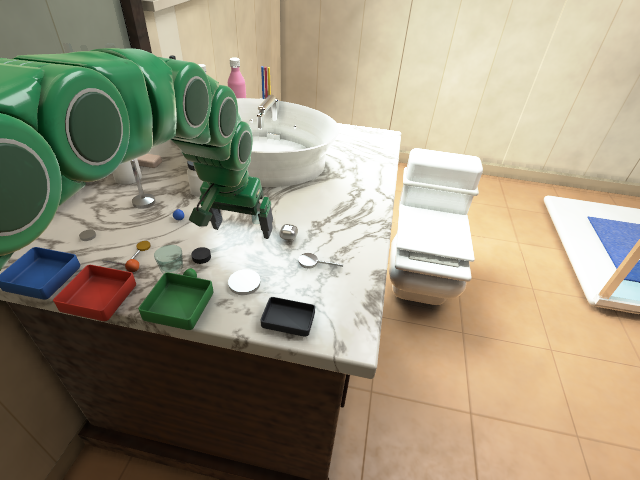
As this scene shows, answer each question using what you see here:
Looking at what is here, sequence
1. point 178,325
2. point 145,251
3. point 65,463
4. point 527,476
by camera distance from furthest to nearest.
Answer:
point 527,476 > point 65,463 > point 145,251 > point 178,325

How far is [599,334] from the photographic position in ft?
6.197

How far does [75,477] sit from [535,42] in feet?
10.639

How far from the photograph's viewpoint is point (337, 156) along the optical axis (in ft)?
4.473

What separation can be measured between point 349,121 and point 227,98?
8.873 ft

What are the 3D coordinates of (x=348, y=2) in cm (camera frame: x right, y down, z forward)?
(18.8, -156.8, 256.1)

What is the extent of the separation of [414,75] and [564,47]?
36.75 inches

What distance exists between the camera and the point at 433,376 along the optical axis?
1.664m

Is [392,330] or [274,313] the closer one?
[274,313]

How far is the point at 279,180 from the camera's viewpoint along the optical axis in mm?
1171

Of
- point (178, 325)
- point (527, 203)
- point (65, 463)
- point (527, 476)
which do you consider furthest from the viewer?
point (527, 203)

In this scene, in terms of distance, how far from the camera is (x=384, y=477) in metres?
1.350

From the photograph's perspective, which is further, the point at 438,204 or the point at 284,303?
the point at 438,204

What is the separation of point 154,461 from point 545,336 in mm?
1761

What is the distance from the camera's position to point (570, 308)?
79.16 inches

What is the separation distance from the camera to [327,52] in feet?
9.115

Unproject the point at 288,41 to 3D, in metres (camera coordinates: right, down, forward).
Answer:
(-0.226, -1.426, 2.786)

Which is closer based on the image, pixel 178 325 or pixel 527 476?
pixel 178 325

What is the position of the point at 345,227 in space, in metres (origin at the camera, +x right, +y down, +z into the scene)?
(0.069, -0.034, 1.050)

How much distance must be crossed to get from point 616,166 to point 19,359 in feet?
11.839

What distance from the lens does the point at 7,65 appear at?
0.260 meters

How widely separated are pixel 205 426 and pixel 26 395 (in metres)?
0.500

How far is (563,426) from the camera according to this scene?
5.002 feet
